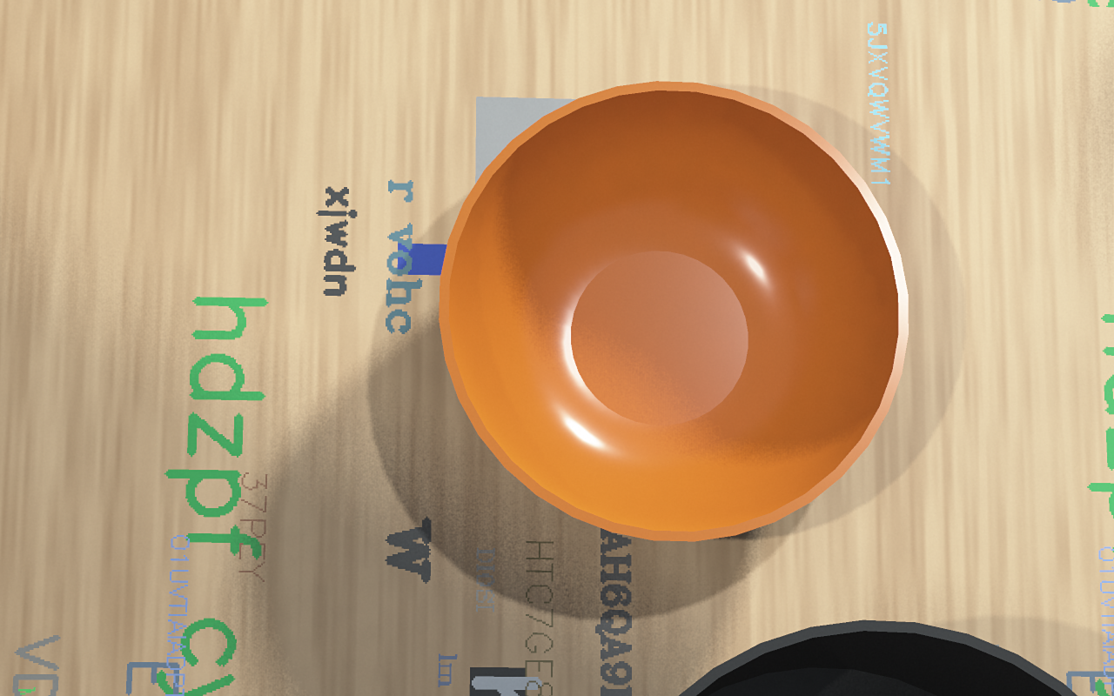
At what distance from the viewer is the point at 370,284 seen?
31.41 inches

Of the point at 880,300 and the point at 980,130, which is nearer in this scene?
the point at 880,300

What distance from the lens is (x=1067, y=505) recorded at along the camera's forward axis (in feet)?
2.618

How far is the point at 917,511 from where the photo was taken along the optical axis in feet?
2.606

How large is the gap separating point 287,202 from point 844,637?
0.234 m

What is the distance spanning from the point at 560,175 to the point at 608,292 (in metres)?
0.042

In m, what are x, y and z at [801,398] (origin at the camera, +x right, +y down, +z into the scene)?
(0.077, 0.016, 0.786)

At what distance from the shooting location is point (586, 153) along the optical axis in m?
0.784

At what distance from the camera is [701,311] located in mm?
799

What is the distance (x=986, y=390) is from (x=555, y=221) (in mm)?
149

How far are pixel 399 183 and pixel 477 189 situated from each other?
0.055 meters

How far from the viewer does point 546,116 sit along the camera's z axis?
76.4 cm

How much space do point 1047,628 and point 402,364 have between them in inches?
8.68

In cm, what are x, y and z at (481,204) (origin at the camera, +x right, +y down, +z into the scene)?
(-2.3, -4.4, 76.2)

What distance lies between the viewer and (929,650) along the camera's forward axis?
71.3cm

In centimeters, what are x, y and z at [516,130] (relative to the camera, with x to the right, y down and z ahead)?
(-1.3, -7.1, 81.2)

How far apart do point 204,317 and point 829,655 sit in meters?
0.223

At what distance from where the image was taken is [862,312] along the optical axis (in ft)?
2.552

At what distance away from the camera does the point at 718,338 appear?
2.617 feet
